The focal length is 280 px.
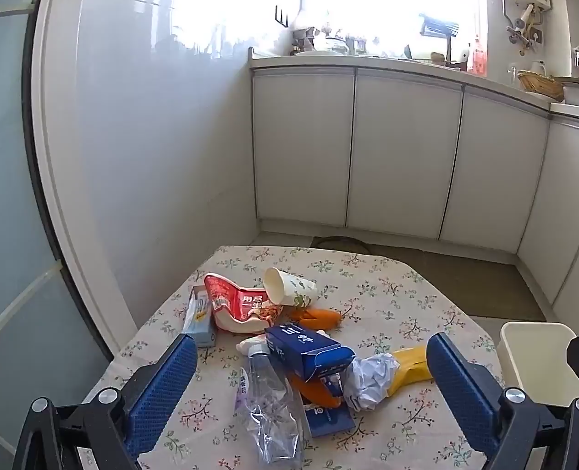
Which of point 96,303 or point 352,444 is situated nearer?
point 352,444

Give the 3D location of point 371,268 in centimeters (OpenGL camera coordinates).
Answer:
(18.0, -7.2, -60.7)

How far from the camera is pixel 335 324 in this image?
1.476ft

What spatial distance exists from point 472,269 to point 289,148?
3.010 ft

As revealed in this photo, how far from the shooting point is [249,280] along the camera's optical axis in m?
0.598

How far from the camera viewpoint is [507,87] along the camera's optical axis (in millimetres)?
705

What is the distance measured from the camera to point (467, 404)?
0.206 ft

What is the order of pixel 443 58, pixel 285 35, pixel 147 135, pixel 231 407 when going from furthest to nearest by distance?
pixel 285 35 > pixel 443 58 > pixel 147 135 > pixel 231 407

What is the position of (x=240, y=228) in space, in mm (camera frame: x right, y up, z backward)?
(-189, 25, -1085)

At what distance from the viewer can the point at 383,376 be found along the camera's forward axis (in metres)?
0.299

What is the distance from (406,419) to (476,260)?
1053 mm

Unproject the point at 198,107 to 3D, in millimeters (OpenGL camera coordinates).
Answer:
(-275, 380, -755)

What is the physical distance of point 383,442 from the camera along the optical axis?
251 millimetres

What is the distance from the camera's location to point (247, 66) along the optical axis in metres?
0.970

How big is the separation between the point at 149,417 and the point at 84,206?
0.400 metres

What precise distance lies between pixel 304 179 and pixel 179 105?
60.9 centimetres

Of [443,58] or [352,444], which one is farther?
[443,58]

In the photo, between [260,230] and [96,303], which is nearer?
[96,303]

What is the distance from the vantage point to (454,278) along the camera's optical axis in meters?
0.973

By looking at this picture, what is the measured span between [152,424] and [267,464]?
27.0 cm

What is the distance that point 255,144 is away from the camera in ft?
3.757

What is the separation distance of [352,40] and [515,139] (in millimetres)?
1077

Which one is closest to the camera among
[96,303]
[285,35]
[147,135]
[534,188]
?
[96,303]
